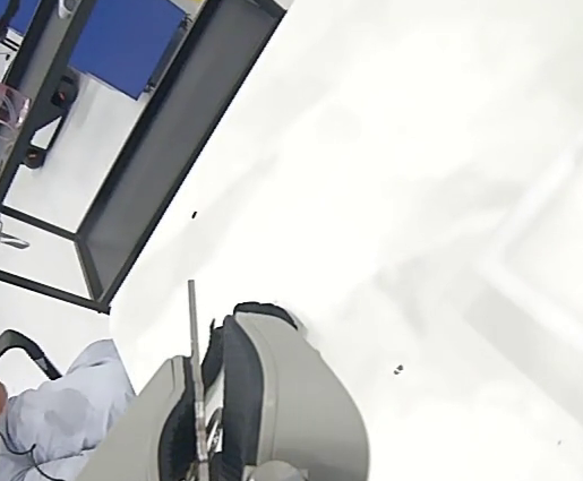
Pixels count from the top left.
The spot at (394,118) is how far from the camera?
approx. 22.4 inches
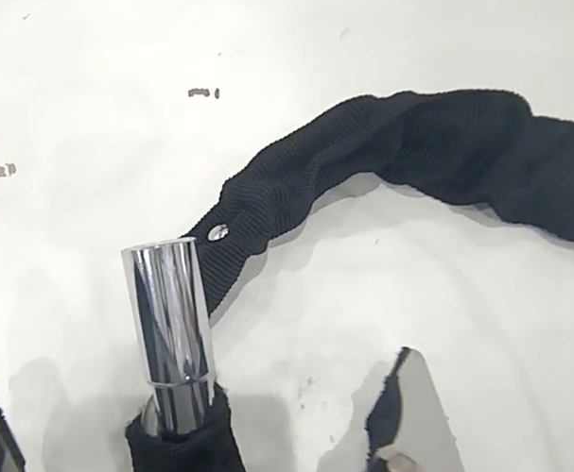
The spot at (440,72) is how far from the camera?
approx. 7.3 inches
